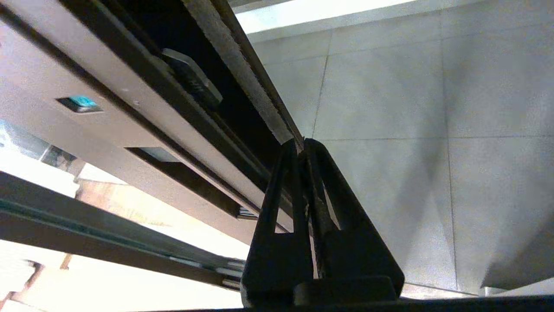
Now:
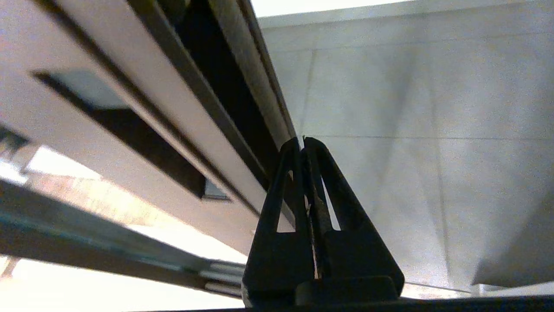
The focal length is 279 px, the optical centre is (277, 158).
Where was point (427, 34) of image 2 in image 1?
[441, 31]
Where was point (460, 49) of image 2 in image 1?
[476, 44]
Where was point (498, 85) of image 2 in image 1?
[517, 80]
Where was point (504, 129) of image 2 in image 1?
[522, 126]
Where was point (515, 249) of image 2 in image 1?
[530, 252]
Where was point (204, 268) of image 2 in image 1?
[221, 266]
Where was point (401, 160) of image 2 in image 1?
[410, 162]
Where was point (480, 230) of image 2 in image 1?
[491, 232]
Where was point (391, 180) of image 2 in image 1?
[400, 181]
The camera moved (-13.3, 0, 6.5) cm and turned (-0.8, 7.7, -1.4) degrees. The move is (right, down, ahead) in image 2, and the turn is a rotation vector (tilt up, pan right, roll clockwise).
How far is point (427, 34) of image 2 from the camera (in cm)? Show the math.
In image 1: (441, 31)
Lens distortion: small
Without the rotation = (441, 31) rotated by (0.8, -7.7, 1.4) degrees = (398, 38)
Disparity in x = 398 - 427 = -29 px
Pixels from centre = 398 - 277 = 121 px
Depth = (focal length * move right - pixels from centre * move ahead) / disparity = (279 * (-13.3) - 121 * 6.5) / (-29) = (-3710.7 - 786.5) / (-29) = -4497.2 / (-29) = 155.1 cm
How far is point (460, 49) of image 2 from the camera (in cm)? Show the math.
In image 1: (476, 44)
Lens distortion: small
Without the rotation = (476, 44) rotated by (0.8, -7.7, 1.4) degrees = (427, 53)
Disparity in x = 427 - 460 = -33 px
Pixels from centre = 427 - 277 = 150 px
Depth = (focal length * move right - pixels from centre * move ahead) / disparity = (279 * (-13.3) - 150 * 6.5) / (-33) = (-3710.7 - 975) / (-33) = -4685.7 / (-33) = 142.0 cm
